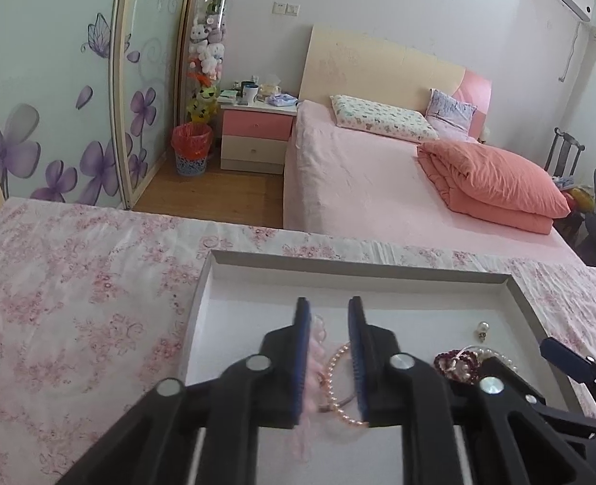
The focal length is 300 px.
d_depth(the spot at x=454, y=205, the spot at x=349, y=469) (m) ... 0.92
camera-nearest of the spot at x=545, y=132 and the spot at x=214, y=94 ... spot at x=214, y=94
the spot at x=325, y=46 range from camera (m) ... 1.61
